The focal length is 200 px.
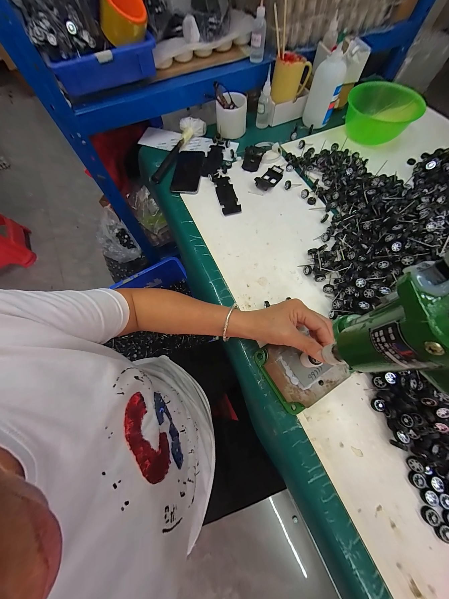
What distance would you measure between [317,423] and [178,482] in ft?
0.746

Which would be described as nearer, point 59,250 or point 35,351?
point 35,351

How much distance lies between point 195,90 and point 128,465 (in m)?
0.827

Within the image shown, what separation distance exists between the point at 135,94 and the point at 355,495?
96.9 centimetres

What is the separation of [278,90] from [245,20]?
20.1 centimetres

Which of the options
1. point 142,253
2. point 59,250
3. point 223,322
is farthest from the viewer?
point 59,250

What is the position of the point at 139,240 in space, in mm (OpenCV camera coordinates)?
(-429, -301, 993)

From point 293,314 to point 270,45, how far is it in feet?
2.809

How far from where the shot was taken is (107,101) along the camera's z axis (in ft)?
1.648

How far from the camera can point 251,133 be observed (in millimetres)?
623

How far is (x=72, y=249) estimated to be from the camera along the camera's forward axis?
1450 mm

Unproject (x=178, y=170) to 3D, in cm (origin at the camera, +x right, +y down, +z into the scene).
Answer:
(-13.3, -37.2, 56.4)

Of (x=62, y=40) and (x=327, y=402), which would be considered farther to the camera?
(x=62, y=40)

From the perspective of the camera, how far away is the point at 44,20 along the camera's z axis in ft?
1.360

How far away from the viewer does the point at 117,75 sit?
480 millimetres

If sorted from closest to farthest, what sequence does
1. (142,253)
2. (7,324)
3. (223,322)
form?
(7,324), (223,322), (142,253)

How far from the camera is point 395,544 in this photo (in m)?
0.264

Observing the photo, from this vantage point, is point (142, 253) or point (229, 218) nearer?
point (229, 218)

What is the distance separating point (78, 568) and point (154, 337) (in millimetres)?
861

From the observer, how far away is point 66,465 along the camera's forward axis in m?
0.149

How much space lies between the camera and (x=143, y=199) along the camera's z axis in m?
0.775

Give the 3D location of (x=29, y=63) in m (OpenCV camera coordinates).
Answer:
(-0.406, -0.491, 0.409)

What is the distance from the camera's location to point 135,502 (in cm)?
17.6
